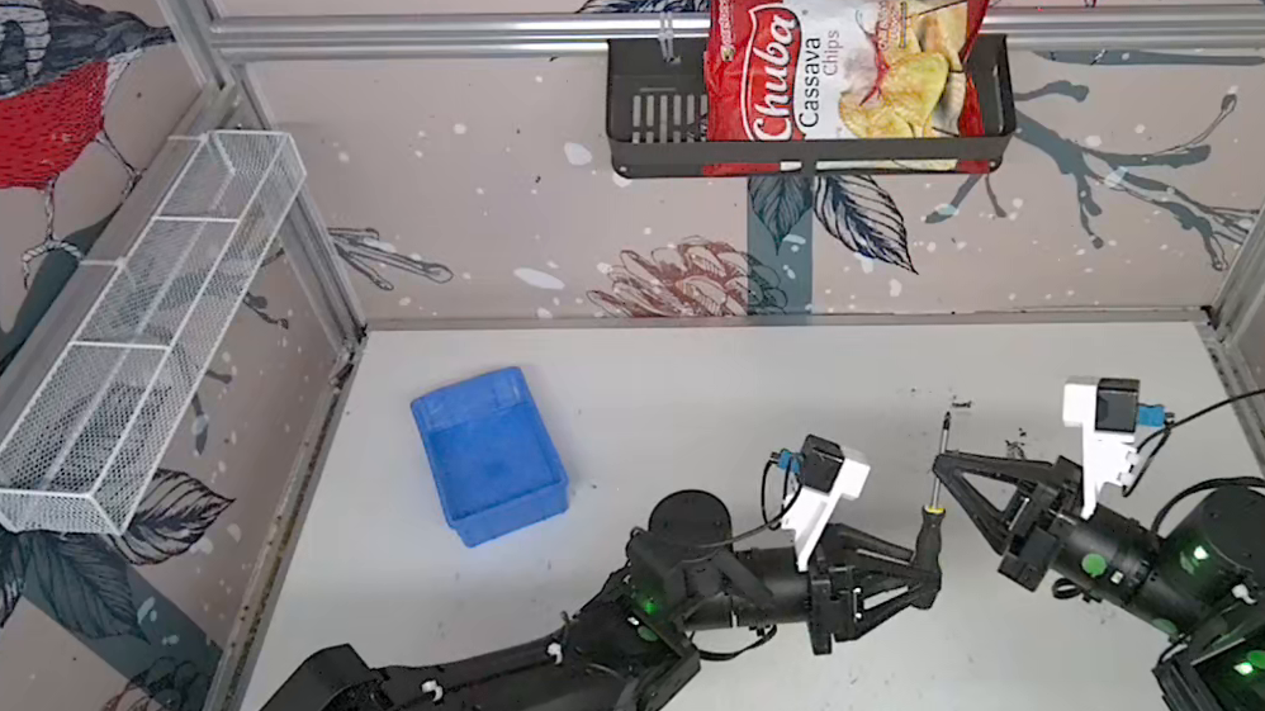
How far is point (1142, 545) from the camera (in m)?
0.62
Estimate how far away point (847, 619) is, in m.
0.67
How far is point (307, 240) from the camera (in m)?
1.13
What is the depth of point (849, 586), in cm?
66.3
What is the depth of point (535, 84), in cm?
102.2
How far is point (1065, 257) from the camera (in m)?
1.22
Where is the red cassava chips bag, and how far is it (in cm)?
(781, 62), 88.7 cm
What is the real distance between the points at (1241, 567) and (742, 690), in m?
0.51
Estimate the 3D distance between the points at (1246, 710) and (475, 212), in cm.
96.2
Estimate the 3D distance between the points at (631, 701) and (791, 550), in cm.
15.9
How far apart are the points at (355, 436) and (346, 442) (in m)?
0.01
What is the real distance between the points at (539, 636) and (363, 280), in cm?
79.2
